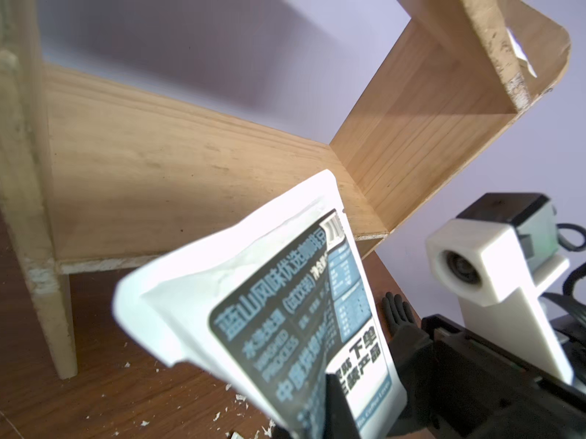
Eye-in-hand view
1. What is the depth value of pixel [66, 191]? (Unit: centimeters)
17.3
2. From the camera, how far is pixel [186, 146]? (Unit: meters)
0.256
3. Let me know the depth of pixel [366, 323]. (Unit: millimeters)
107
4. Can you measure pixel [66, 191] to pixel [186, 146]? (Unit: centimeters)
10.5
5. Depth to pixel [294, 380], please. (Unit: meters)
0.072
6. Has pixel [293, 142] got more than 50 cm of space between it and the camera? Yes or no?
No.
